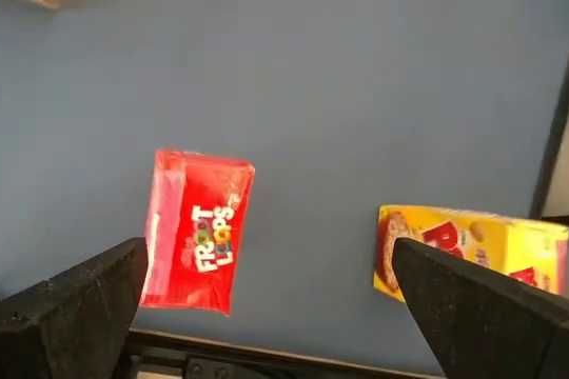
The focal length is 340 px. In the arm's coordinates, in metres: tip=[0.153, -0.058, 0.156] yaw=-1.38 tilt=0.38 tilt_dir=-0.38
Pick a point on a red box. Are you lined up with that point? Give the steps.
Red box: at (197, 232)
Spot straight below the gripper: (242, 231)
Gap right in the picture ~ -0.020 m
Gap up in the picture ~ 0.001 m
Picture right, in the arm's axes = (cos(yaw), sin(yaw)) = (cos(-1.38), sin(-1.38)) = (0.190, -0.982)
Picture up, in the arm's axes = (-sin(yaw), cos(yaw)) = (0.982, 0.190)
Move = gap right * picture right + gap up * picture up = -0.020 * (0.190, -0.982) + 0.001 * (0.982, 0.190) = (-0.003, 0.020) m
Goal = tip + move = (0.153, -0.058) + (-0.003, 0.020) = (0.150, -0.038) m
Length of the move = sqrt((-0.003)**2 + 0.020**2) = 0.02022 m
Lined up (within 0.02 m)? 0.02022 >= 0.02, so no
